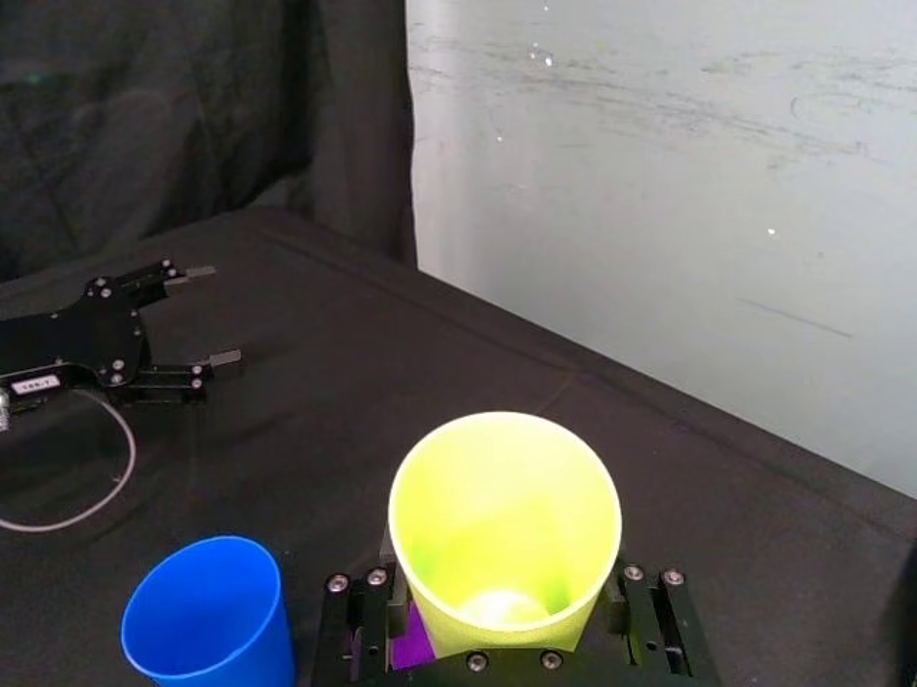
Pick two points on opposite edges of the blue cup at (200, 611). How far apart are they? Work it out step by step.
True span ≈ 6.5 cm
Edge pixels: (125, 611), (284, 611)
Span in pixels = 284 - 125 = 159 px
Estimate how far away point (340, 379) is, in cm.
49.1
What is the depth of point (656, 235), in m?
0.710
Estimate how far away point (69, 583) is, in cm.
33.8
